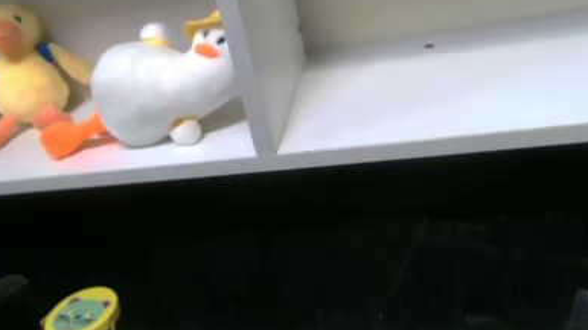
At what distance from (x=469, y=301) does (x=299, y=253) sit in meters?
0.11

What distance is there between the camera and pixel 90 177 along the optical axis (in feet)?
1.13

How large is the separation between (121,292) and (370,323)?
0.18 meters

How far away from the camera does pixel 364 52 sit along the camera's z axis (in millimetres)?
449

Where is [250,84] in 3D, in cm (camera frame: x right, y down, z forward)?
(-2.7, -4.9, 30.0)

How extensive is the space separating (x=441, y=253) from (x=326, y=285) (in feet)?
0.25

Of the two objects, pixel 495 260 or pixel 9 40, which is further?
pixel 9 40

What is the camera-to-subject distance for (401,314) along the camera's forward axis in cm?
29.1

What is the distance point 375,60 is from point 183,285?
242 millimetres

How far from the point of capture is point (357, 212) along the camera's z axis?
370 mm

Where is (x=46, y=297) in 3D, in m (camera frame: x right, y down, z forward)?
(-0.180, 0.096, 0.358)

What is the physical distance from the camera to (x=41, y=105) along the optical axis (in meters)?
0.42

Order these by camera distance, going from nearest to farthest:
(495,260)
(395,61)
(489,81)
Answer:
(495,260), (489,81), (395,61)

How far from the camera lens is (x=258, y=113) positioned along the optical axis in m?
0.31

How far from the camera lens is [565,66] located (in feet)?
1.17

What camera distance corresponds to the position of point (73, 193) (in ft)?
1.51

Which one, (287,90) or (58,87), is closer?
(287,90)

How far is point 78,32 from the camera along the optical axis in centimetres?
45.3

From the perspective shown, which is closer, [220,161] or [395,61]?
[220,161]

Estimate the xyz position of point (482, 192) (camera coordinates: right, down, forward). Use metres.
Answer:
(0.133, 0.019, 0.360)

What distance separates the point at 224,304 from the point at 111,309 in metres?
0.08

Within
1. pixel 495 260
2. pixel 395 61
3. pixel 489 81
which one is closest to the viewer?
pixel 495 260

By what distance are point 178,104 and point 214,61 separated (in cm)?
3.8
